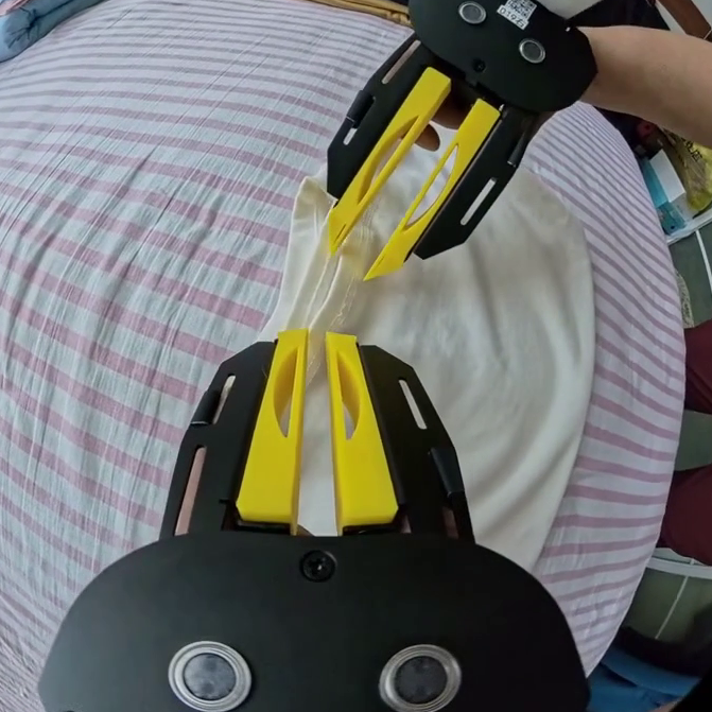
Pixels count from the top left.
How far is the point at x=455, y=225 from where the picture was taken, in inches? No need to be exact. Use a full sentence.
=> The camera is separated from the point at x=455, y=225 by 5in.
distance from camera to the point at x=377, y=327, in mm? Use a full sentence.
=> The point at x=377, y=327 appears at a camera distance of 203mm.
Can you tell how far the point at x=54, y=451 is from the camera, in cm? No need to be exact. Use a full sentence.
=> Seen from the camera, the point at x=54, y=451 lies at a depth of 14cm.
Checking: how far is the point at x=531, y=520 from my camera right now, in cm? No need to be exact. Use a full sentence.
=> The range from the camera to the point at x=531, y=520 is 22cm.
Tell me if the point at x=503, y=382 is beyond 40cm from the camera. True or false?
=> False
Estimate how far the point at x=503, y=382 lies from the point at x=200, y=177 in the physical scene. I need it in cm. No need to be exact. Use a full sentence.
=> The distance separating the point at x=200, y=177 and the point at x=503, y=382 is roughly 29cm.
